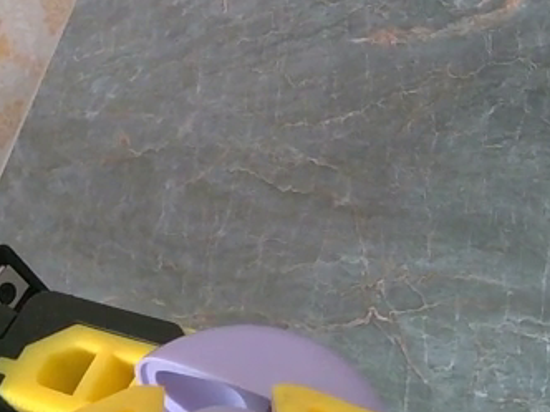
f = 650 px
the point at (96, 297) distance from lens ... 0.492 meters
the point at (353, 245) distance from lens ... 0.365 meters
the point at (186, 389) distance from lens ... 0.108 meters
